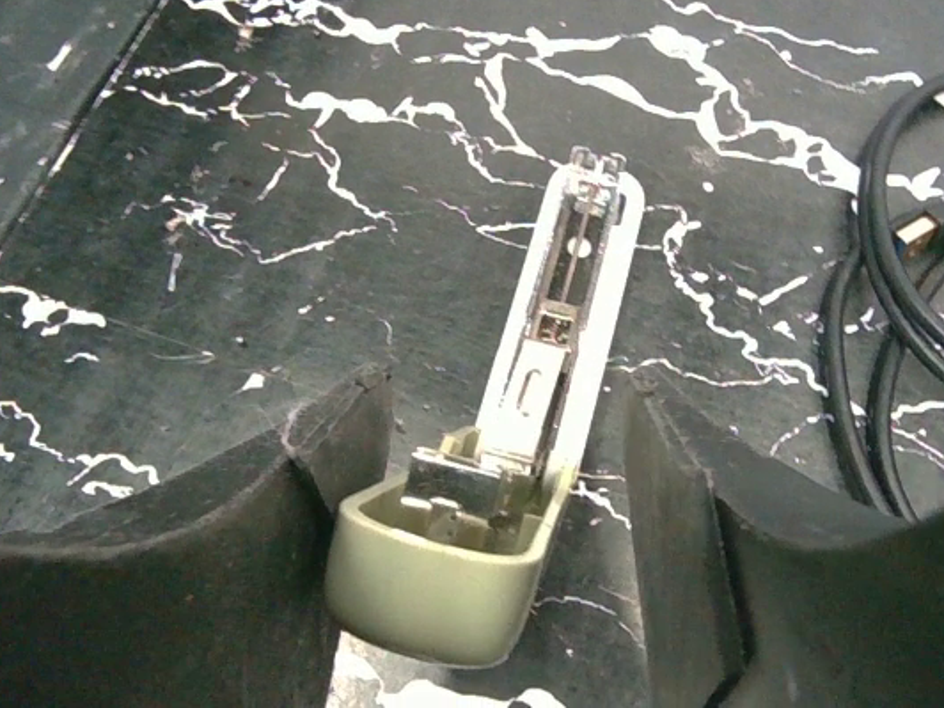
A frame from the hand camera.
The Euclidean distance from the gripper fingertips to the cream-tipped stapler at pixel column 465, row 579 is 5.6 cm.
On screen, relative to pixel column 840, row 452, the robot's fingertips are higher.
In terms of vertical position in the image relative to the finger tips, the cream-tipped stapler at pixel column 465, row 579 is further down.
